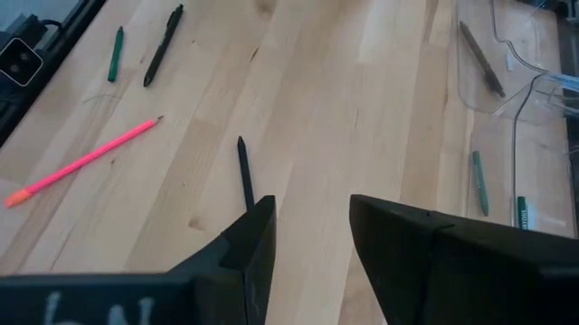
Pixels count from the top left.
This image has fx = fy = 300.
Which of the pink pencil at (19, 197) or the black pencil at (244, 163) would come nearer the other if slid leftward in the camera's view?
The black pencil.

Which side of the pink pencil at (19, 197), left or right in the image, would need padding to protect it from a sideways knock against the black pencil at (244, 163)?
Right.

